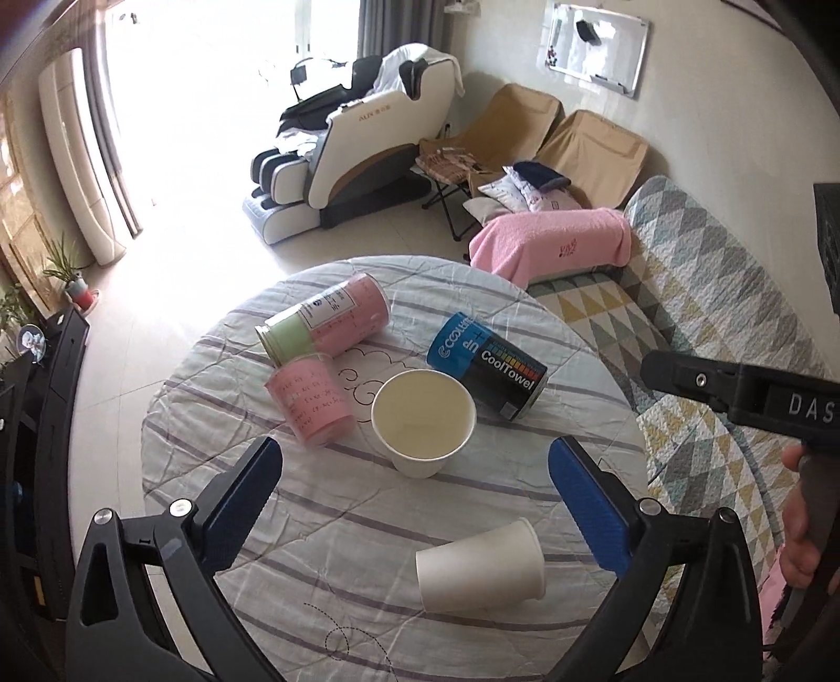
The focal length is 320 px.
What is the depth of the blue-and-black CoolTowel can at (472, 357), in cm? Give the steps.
Physical size ≈ 11.2 cm
Endpoints: (437, 333), (535, 401)
Apparent size = √((535 − 437)² + (401 − 333)²) = 119 px
Distance from the camera = focal length × physical size / apparent size = 320 × 11.2 / 119 = 30.1 cm
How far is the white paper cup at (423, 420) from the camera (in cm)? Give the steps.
Physical size ≈ 7.3 cm
Endpoints: (385, 381), (454, 453)
Apparent size = √((454 − 385)² + (453 − 381)²) = 100 px
Distance from the camera = focal length × physical size / apparent size = 320 × 7.3 / 100 = 23.4 cm
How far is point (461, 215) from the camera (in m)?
1.847
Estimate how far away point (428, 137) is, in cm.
168.5
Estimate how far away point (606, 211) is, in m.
0.974
